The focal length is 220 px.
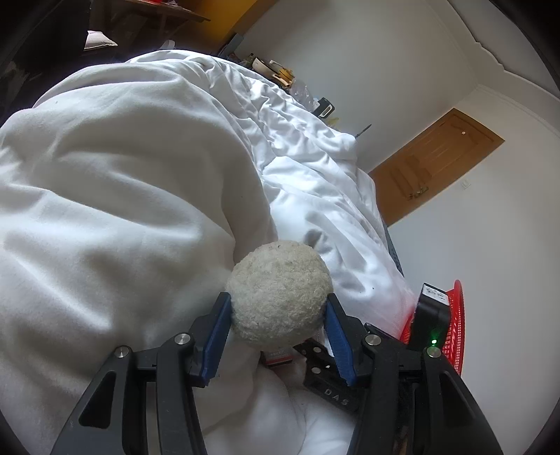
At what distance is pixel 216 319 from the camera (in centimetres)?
8.7

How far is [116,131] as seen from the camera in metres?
0.081

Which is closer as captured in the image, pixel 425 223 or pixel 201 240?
pixel 201 240

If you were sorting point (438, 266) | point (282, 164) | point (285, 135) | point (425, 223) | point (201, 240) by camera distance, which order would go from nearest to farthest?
point (201, 240), point (282, 164), point (285, 135), point (438, 266), point (425, 223)

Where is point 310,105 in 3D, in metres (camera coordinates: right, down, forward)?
(0.319, -1.256, 1.680)

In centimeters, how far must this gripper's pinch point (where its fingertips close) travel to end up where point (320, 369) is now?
7.6

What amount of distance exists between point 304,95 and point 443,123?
183.0cm

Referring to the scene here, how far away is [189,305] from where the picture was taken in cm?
10.3

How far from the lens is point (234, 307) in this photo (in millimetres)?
105

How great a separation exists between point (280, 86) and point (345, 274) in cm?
188.3

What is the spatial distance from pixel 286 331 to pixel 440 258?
1843mm

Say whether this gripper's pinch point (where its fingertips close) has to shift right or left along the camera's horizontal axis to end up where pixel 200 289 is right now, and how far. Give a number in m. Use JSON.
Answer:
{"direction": "left", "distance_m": 0.042}

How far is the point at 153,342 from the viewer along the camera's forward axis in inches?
2.93

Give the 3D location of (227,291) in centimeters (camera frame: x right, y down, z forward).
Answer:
(-2.7, 2.7, 11.3)

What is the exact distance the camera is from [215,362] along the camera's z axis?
0.239ft

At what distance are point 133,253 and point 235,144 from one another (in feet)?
0.411

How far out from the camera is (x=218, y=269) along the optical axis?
132 millimetres

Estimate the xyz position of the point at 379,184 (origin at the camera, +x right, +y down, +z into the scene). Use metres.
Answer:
(1.266, -0.704, 2.356)

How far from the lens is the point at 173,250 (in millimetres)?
96

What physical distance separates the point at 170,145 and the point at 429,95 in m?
2.970

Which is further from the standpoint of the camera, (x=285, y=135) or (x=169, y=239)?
(x=285, y=135)

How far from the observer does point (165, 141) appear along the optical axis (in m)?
0.113

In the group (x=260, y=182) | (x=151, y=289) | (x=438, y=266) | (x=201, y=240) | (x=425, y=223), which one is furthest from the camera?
(x=425, y=223)

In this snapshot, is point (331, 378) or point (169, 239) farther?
point (331, 378)

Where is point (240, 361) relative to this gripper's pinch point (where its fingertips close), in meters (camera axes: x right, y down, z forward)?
(-0.025, 0.049, 0.002)

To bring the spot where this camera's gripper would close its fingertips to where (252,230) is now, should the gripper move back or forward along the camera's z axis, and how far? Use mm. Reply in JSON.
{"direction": "forward", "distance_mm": 79}
